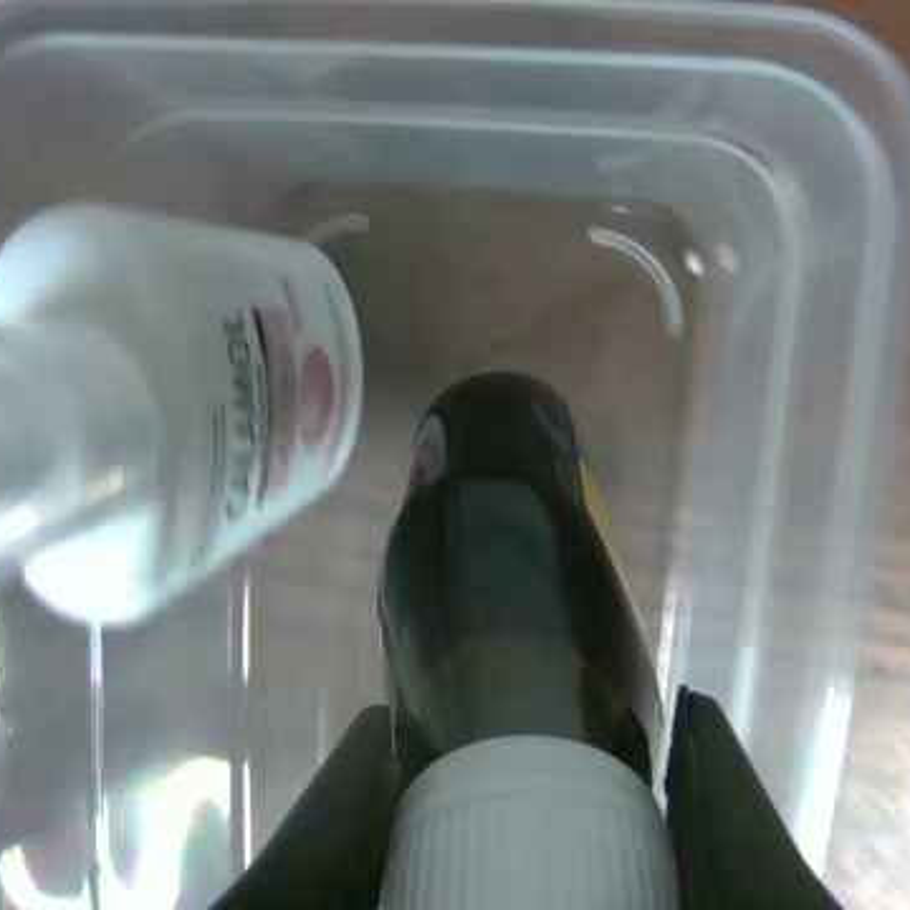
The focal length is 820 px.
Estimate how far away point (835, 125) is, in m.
0.189
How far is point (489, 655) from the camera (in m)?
0.091
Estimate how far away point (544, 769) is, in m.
0.077
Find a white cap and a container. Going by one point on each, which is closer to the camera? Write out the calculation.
White cap: at (532, 830), depth ≈ 7.3 cm
Container: at (605, 185), depth ≈ 19.7 cm
Depths: 7.3 < 19.7
Answer: white cap
